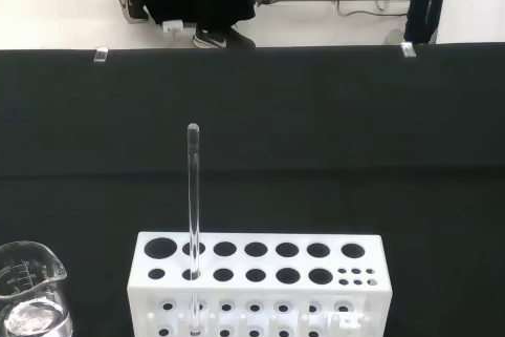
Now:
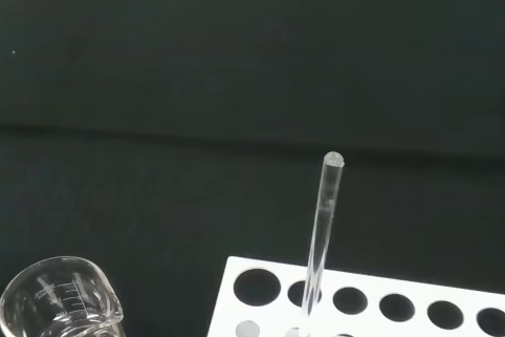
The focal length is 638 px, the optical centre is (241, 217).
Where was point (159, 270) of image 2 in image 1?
[86, 264]
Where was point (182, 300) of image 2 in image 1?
[106, 282]
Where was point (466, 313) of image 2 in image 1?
[300, 247]
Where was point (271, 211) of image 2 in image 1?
[169, 217]
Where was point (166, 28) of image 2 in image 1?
[72, 97]
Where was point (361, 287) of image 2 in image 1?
[232, 240]
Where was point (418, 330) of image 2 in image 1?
[270, 260]
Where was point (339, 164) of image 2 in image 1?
[196, 128]
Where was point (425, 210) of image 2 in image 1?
[281, 206]
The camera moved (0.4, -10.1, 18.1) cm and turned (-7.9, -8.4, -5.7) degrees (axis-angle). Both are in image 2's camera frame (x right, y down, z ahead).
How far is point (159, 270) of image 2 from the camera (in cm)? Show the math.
Match in image 1: (86, 264)
Lens distortion: small
Without the rotation = (86, 264) rotated by (7.9, 8.4, 5.7) degrees = (183, 165)
Disparity in y = 165 - 270 = -105 px
Pixels from centre = 165 - 217 = -52 px
Depth = (focal length * move down - pixels from centre * move ahead) / disparity = (638 * (-10.1) - (-52) * 18.1) / (-105) = (-6443.8 - (-941.2)) / (-105) = -5502.6 / (-105) = 52.4 cm
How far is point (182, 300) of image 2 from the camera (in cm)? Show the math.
Match in image 1: (106, 282)
Lens distortion: small
Without the rotation = (106, 282) rotated by (7.9, 8.4, 5.7) degrees = (200, 185)
Disparity in y = 185 - 300 = -115 px
Pixels from centre = 185 - 217 = -32 px
Depth = (focal length * move down - pixels from centre * move ahead) / disparity = (638 * (-10.1) - (-32) * 18.1) / (-115) = (-6443.8 - (-579.2)) / (-115) = -5864.6 / (-115) = 51.0 cm
